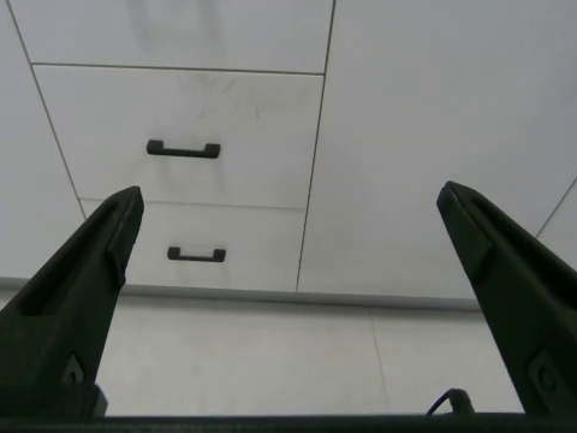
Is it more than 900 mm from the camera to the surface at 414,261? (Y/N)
N.
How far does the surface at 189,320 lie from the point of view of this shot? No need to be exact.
804 mm.
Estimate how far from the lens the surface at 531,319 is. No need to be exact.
91 mm.
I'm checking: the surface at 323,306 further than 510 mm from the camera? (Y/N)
Y.
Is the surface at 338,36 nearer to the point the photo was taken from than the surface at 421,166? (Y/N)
Y.
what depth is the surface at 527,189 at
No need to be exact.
613 mm.
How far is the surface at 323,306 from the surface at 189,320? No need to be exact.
288 mm.
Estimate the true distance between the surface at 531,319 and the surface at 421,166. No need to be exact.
520 mm.
